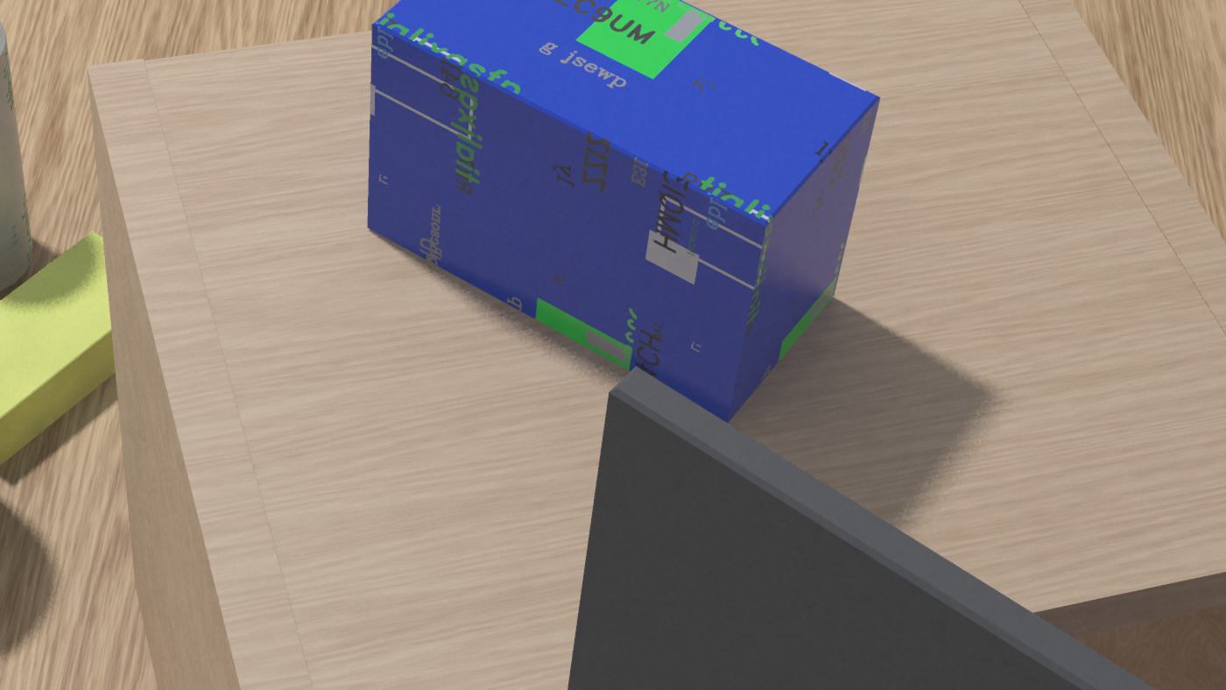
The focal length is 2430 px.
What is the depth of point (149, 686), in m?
0.944
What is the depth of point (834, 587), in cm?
41.7
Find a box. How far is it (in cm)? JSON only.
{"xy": [620, 176], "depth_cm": 65.2}
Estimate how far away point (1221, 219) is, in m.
1.173
